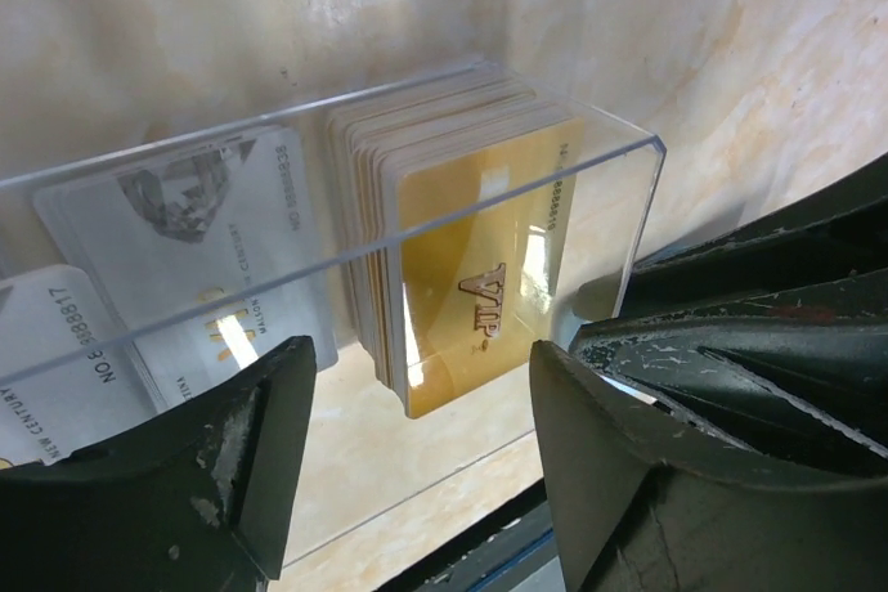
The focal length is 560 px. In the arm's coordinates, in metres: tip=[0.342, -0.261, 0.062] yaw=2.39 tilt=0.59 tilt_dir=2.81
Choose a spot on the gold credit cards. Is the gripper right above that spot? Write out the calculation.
Gold credit cards: at (469, 285)
Spot straight below the gripper: (410, 346)
Error right in the image ~ 0.018 m
Error up in the image ~ 0.014 m
Image right, in the arm's axes = (cos(yaw), sin(yaw)) = (cos(2.39), sin(2.39)) = (-0.731, 0.683)
Image up, in the arm's axes = (-sin(yaw), cos(yaw)) = (-0.683, -0.731)
Move = error right * image right + error up * image up = 0.018 * (-0.731, 0.683) + 0.014 * (-0.683, -0.731) = (-0.023, 0.002) m
Goal = tip + move = (0.342, -0.261) + (-0.023, 0.002) = (0.319, -0.259) m
Length of the move = sqrt((-0.023)**2 + 0.002**2) = 0.023 m
Lined up (within 0.02 m)? 0.023 >= 0.02, so no
